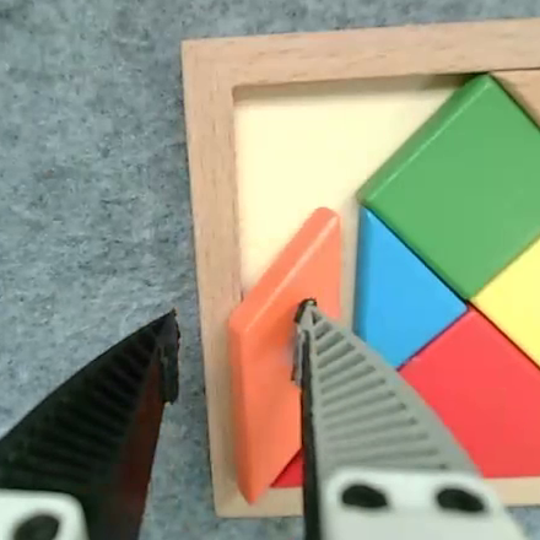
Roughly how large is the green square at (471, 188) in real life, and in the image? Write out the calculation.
True span ≈ 3.6 cm
Opposite edges: (418, 130), (526, 249)
Apparent span = √((526 - 418)² + (249 - 130)²) = 161 px
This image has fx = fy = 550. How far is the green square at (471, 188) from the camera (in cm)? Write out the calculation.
Distance = focal length × true span / apparent span = 550 × 3.6 / 161 = 12.3 cm
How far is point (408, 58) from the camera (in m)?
0.112
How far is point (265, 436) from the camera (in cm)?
13.6
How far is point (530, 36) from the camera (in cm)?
11.0
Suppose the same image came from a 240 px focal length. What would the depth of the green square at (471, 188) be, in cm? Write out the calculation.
Distance = focal length × true span / apparent span = 240 × 3.6 / 161 = 5.4 cm
